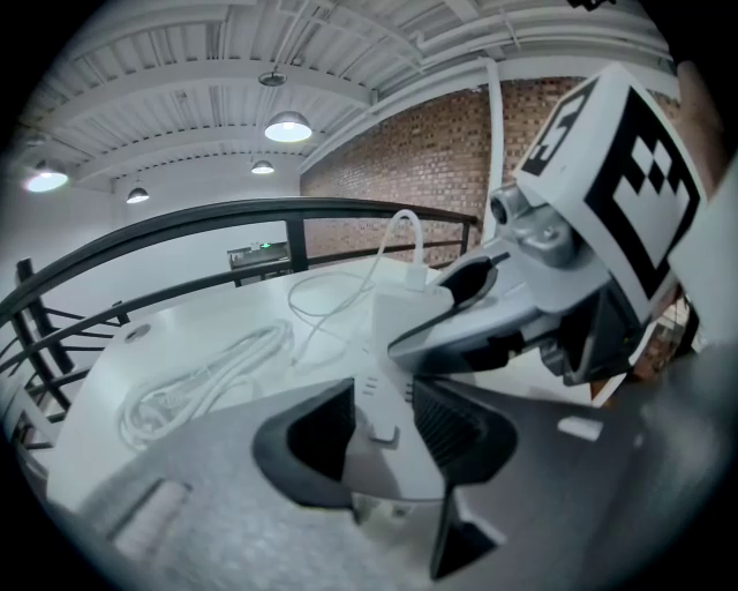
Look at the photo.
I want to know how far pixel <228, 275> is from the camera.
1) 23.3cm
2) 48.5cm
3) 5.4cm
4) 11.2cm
2

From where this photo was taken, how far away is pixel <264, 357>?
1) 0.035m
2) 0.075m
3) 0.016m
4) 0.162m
4

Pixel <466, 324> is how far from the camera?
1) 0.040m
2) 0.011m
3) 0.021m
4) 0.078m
4

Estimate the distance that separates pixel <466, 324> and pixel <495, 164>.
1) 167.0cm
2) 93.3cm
1

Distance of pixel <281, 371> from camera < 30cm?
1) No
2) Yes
2

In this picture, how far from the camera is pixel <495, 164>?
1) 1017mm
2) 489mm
1

